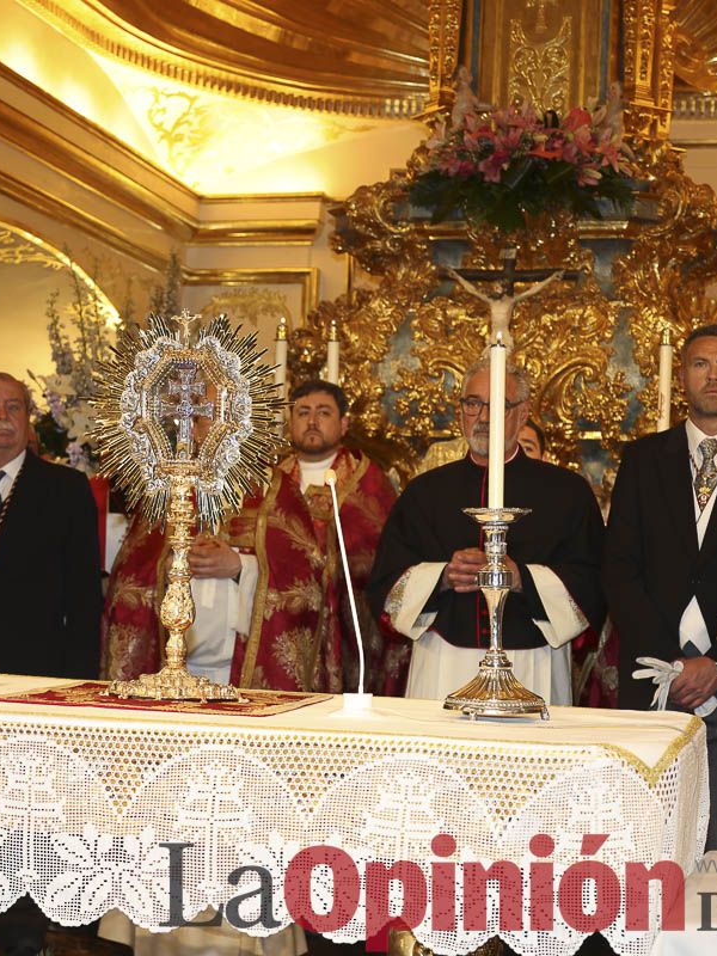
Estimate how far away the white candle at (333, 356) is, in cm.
636.7
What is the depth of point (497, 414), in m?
3.189
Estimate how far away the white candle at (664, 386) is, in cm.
557.4
